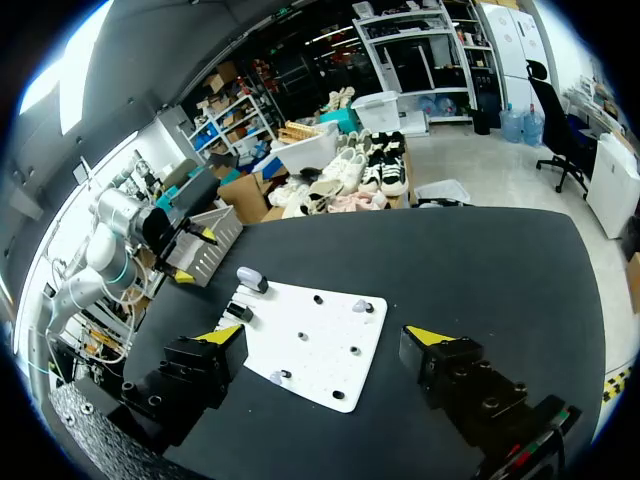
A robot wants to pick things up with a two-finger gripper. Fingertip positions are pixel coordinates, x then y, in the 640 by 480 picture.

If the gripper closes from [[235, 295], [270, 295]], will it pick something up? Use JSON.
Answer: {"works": false, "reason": "slips"}

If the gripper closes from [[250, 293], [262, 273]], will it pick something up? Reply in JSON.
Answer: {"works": true}

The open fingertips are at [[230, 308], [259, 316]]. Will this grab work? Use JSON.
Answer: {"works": true}

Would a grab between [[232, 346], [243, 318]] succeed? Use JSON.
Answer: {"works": false, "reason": "finger_hits_object"}

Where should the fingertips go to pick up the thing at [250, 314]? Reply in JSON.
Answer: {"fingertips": [[237, 325], [247, 305]]}

